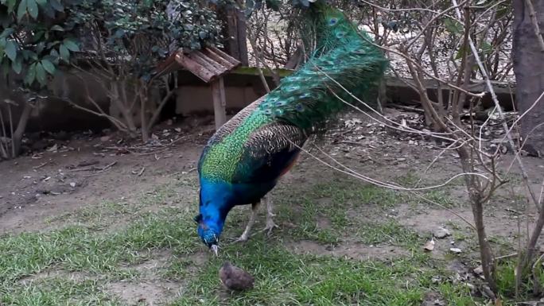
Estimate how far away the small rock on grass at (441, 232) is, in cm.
396.3
